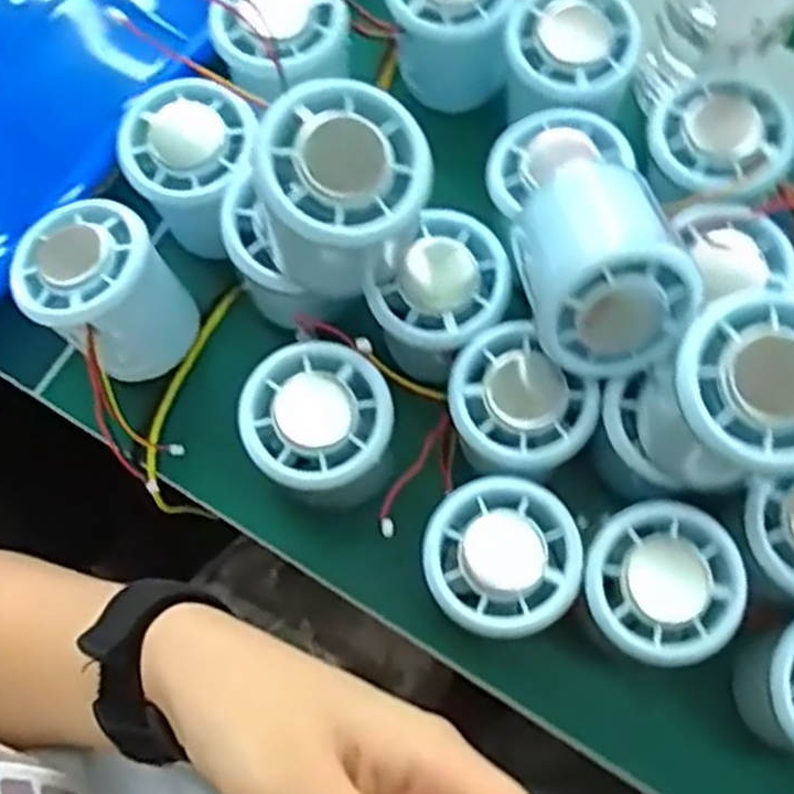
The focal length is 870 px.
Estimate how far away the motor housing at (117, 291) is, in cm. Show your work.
Endpoints: (29, 229), (192, 344)
Real span ≈ 8.2 cm
Span in pixels = √((192 - 29)² + (344 - 229)²) = 199 px
Distance from the camera = focal length × real span / span in pixels = 870 × 8.2 / 199 = 35.8 cm
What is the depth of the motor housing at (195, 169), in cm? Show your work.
Endpoints: (195, 77), (195, 256)
Real span ≈ 7.8 cm
Span in pixels = 256 - 77 = 179 px
Distance from the camera = focal length × real span / span in pixels = 870 × 7.8 / 179 = 37.9 cm
